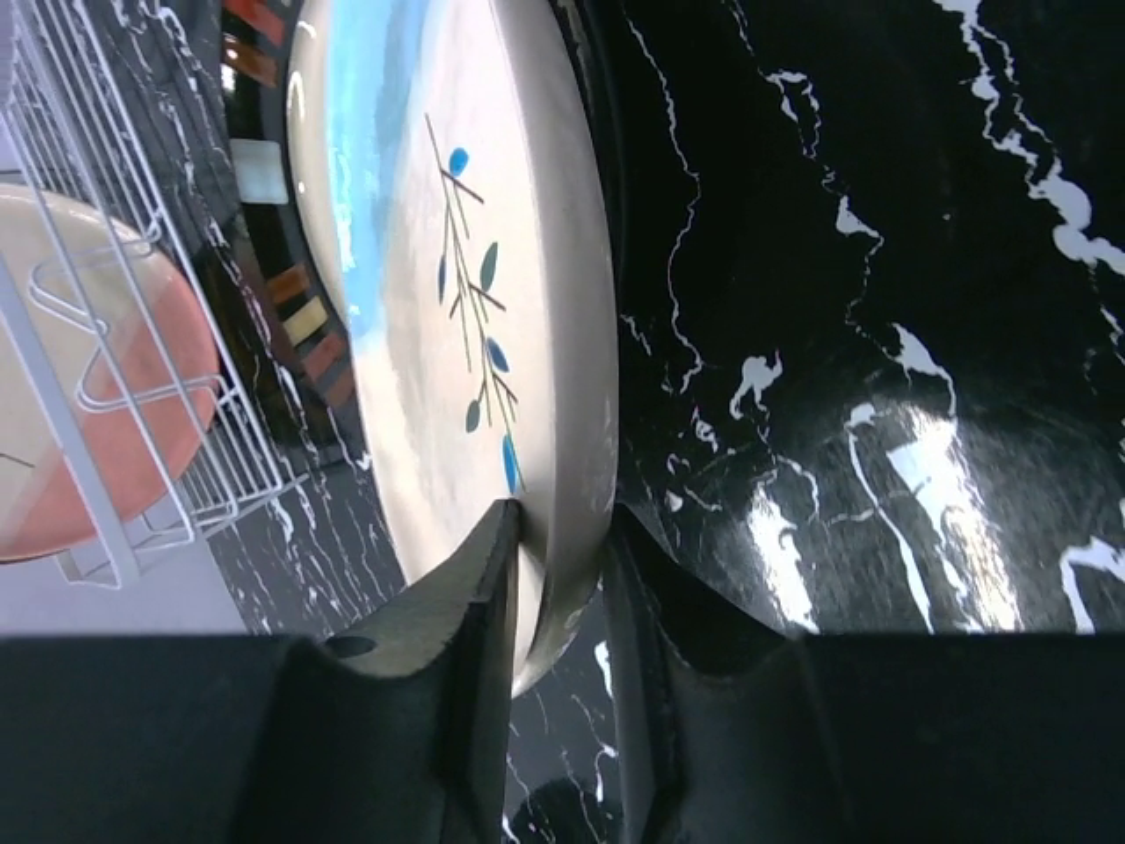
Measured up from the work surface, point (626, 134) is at 0.0 cm.
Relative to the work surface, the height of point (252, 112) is 2.2 cm.
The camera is 16.3 cm above the work surface.
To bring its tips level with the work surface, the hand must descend 7.2 cm.
